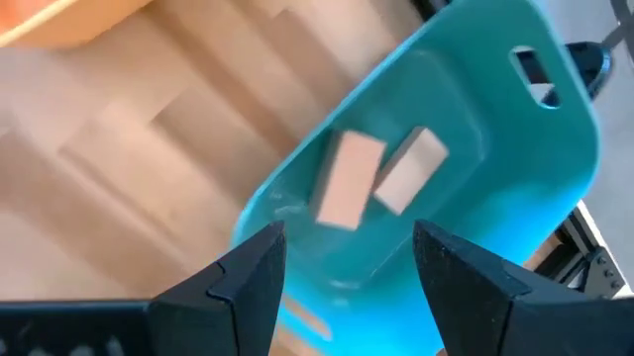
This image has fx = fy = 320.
If the camera pans left, will the teal bin at (507, 186) drift toward the middle of the frame?

no

Dragging the teal bin at (507, 186) to the left in the image: away from the centre or toward the centre?

toward the centre

